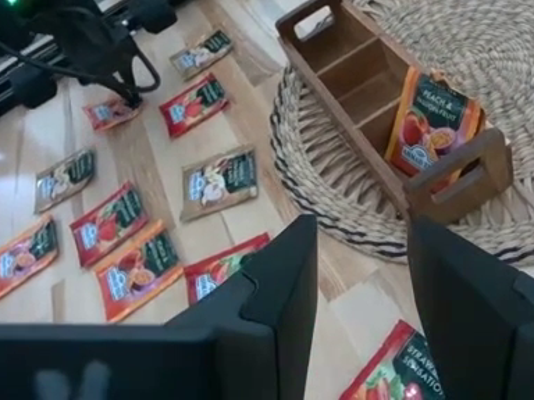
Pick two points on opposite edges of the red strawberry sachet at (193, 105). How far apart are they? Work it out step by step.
Real span ≈ 7.4 cm
Endpoints: (167, 123), (221, 87)
Span in pixels = √((221 - 167)² + (123 - 87)²) = 65 px
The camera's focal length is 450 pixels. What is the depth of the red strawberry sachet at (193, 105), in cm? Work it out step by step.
Depth = focal length × real span / span in pixels = 450 × 7.4 / 65 = 51.2 cm
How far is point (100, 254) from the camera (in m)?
0.423
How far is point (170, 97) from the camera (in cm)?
54.2
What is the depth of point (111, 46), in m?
0.456
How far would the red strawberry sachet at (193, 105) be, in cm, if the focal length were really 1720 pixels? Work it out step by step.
Depth = focal length × real span / span in pixels = 1720 × 7.4 / 65 = 195.8 cm
